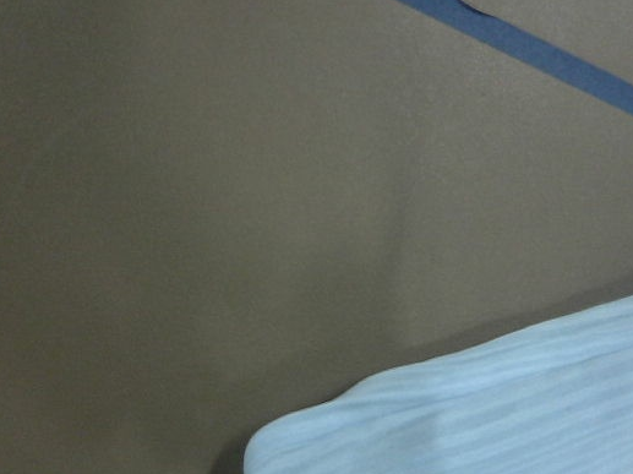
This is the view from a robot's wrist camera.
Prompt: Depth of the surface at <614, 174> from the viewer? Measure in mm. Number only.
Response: 191

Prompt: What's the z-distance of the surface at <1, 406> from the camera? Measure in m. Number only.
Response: 0.145

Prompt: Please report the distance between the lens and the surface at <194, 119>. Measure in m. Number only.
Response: 0.162

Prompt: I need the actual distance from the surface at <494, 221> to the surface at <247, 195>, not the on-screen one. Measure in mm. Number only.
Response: 78

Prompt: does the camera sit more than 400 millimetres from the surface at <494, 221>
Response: No

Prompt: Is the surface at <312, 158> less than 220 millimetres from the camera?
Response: Yes

